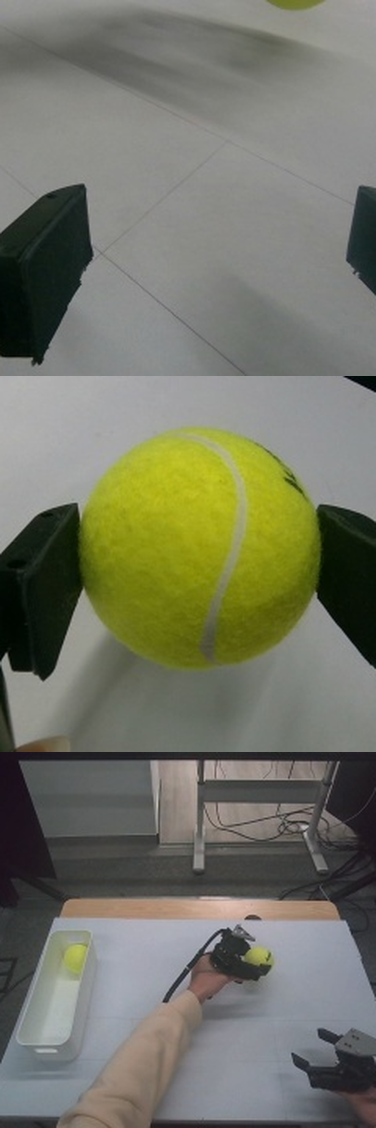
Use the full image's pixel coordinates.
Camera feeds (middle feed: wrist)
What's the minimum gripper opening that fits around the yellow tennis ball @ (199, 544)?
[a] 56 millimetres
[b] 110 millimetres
[a] 56 millimetres
